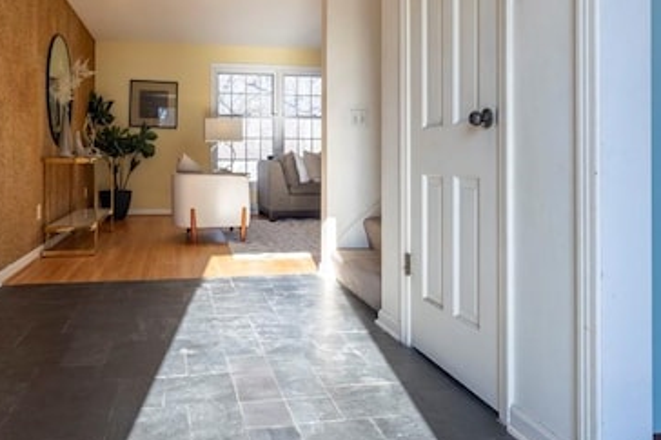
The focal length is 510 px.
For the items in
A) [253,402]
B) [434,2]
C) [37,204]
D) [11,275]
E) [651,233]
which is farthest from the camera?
[37,204]

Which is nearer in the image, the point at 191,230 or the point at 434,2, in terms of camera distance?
the point at 434,2

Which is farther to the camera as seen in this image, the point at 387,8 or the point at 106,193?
the point at 106,193

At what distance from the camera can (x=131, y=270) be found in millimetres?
3452

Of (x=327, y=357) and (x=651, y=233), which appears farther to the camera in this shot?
(x=327, y=357)

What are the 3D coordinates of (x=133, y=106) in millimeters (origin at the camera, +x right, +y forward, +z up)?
(-2762, 6722, 1586)

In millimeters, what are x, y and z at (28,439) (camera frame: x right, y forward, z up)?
(-826, 1305, -597)

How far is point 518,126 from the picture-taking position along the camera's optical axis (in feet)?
4.84

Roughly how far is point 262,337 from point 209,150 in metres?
5.44

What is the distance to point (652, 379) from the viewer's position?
138 cm

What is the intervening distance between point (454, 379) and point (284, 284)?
57.8 inches

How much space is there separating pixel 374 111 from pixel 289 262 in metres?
1.25

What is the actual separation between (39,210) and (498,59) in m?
3.65

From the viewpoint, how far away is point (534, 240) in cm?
144

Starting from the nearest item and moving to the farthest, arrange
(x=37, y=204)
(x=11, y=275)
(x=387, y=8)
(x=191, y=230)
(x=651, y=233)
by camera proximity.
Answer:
1. (x=651, y=233)
2. (x=387, y=8)
3. (x=11, y=275)
4. (x=37, y=204)
5. (x=191, y=230)

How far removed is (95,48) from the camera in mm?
6429

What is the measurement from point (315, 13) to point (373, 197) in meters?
3.22

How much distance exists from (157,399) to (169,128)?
5950 millimetres

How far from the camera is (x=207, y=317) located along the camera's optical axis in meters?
2.45

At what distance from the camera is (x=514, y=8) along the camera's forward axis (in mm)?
1477

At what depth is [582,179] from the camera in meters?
1.26

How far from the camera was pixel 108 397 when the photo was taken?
1.58m

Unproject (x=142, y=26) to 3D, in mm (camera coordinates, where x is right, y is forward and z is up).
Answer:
(-2331, 5926, 2391)
